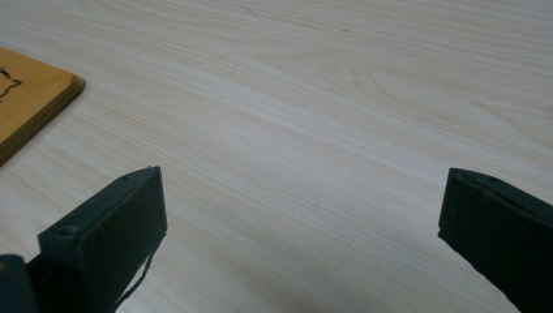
Query: Am I right that the spot at pixel (188, 256) is closer to the camera than the spot at pixel (71, 136), or not?
(a) No (b) Yes
Result: b
Query: Of the spot at pixel (518, 86) and the spot at pixel (252, 282), which has the smaller depth?
(a) the spot at pixel (518, 86) (b) the spot at pixel (252, 282)
Result: b
Query: From this vantage point, how far off is the spot at pixel (110, 131)?
(a) 0.389 m (b) 0.197 m (c) 0.277 m
Result: b
Query: Estimate depth: the spot at pixel (82, 133).
(a) 0.301 m (b) 0.198 m
Result: b
Query: Please report the distance between the lens and the spot at pixel (264, 236).
(a) 0.039 m (b) 0.149 m (c) 0.077 m (d) 0.020 m
Result: b
